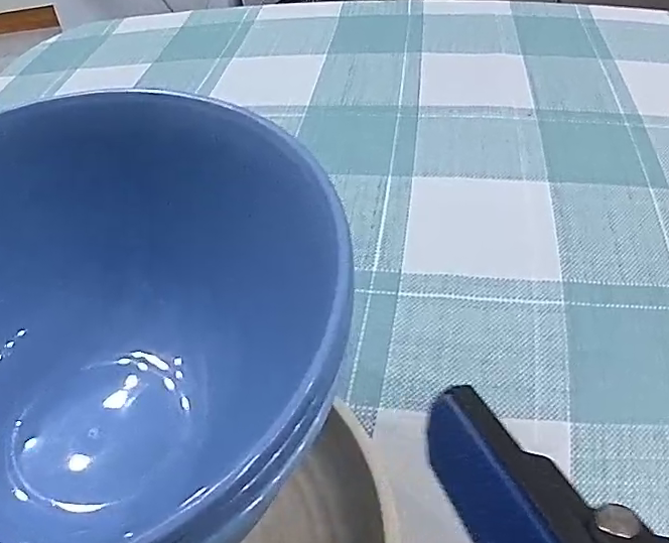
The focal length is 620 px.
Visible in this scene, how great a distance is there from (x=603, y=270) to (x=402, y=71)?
0.219 metres

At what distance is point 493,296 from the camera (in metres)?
0.270

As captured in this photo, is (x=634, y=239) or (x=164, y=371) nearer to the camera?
(x=164, y=371)

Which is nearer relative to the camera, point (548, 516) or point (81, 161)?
point (548, 516)

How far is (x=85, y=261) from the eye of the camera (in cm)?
20.2

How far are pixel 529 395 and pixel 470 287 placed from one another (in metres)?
0.061

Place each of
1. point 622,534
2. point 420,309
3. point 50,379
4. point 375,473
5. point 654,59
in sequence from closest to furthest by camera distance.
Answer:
point 622,534, point 375,473, point 50,379, point 420,309, point 654,59

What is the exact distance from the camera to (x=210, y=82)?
44.0 cm

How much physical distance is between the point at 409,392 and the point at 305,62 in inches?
11.53

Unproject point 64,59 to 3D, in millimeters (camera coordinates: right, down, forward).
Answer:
(-246, -199, 514)

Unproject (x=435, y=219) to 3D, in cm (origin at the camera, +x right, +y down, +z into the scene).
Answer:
(5.1, -2.5, 30.9)

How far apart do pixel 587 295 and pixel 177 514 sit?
224 millimetres

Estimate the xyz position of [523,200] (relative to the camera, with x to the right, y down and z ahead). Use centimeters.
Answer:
(10.0, -3.5, 31.3)

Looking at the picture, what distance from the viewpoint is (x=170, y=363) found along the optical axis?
0.648 feet

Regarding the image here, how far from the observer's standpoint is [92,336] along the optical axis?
204 millimetres

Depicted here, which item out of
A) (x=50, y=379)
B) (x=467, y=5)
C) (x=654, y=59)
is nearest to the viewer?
(x=50, y=379)

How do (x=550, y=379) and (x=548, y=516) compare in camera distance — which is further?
(x=550, y=379)

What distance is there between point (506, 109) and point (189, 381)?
276mm

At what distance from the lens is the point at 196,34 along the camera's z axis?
1.677ft

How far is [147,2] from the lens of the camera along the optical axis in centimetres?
158.8

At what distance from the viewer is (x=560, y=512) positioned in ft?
0.266

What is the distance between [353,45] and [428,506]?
35.9 centimetres

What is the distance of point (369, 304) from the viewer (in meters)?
0.275
